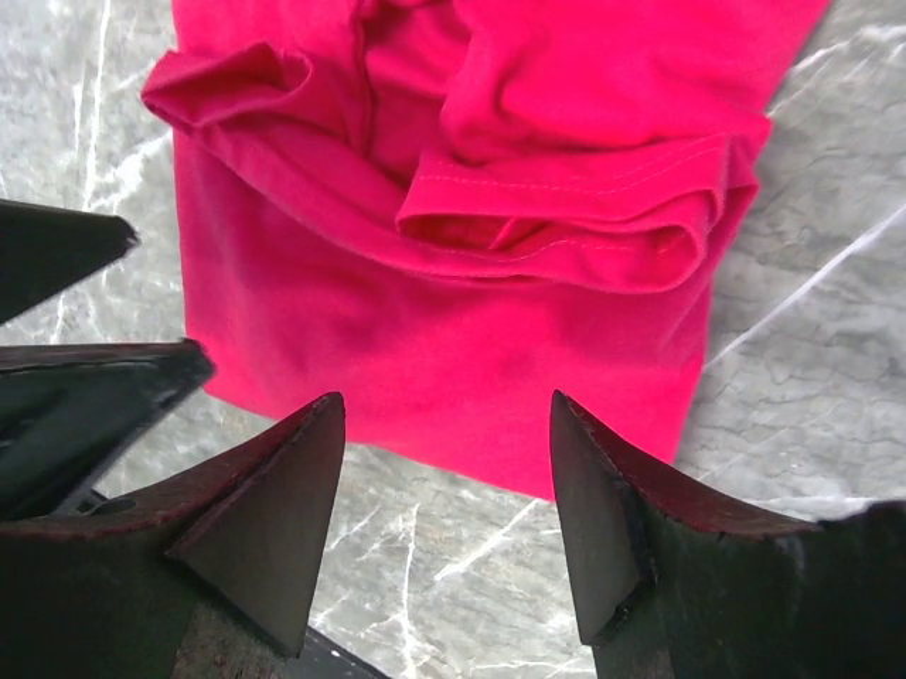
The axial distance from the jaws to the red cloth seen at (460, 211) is 1.9 in.
